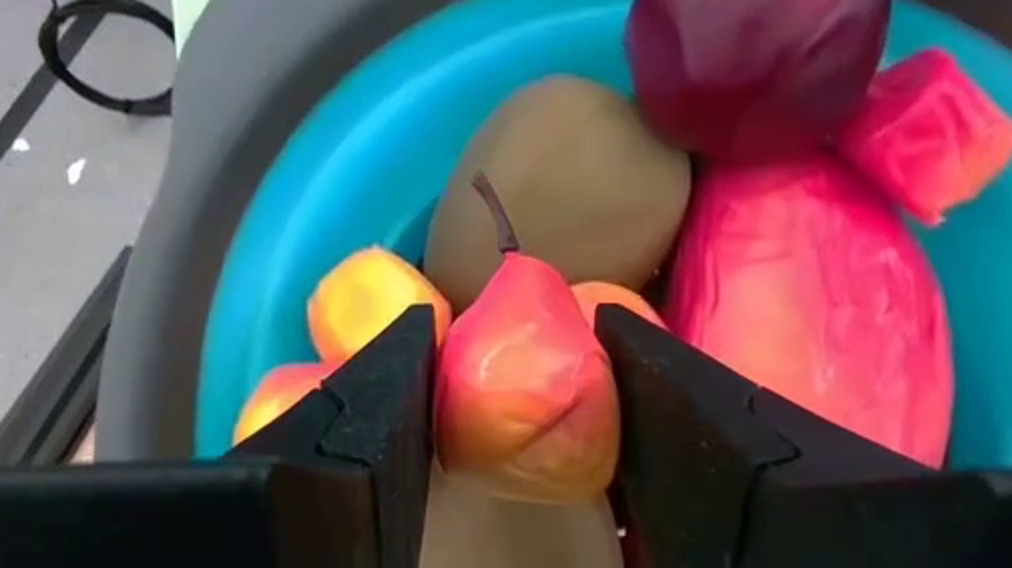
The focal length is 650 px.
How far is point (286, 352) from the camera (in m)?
0.138
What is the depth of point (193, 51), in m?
0.134
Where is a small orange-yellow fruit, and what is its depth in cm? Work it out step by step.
Pixel: (374, 286)
Edges: (308, 313), (436, 289)
Apparent span = √((436 - 308)² + (313 - 289)²) = 130 px
True span ≈ 2.8 cm
Distance from the camera = focal length · true span / apparent span = 650 · 2.8 / 130 = 14.0 cm
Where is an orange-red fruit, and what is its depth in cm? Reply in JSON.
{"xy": [932, 139], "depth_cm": 11.7}
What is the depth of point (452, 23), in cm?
14.7
